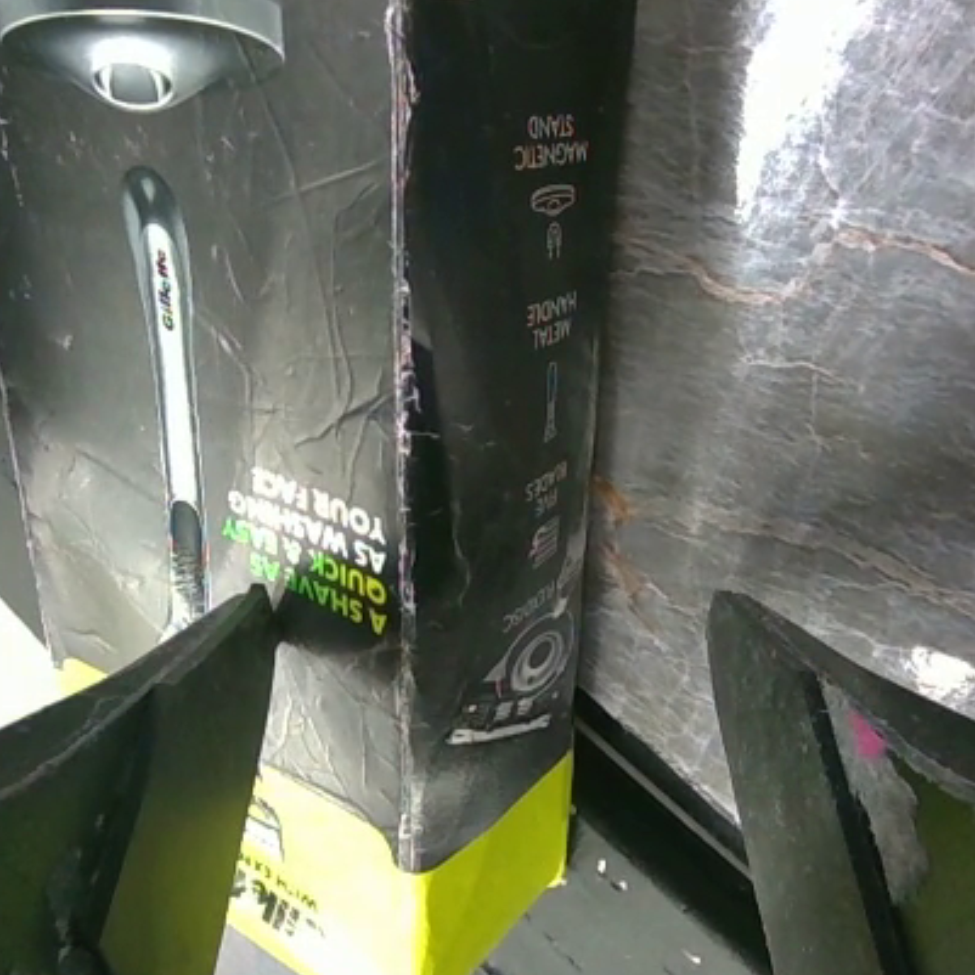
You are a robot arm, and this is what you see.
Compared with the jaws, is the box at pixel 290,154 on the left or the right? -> left
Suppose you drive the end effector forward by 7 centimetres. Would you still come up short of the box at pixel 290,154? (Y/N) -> N.
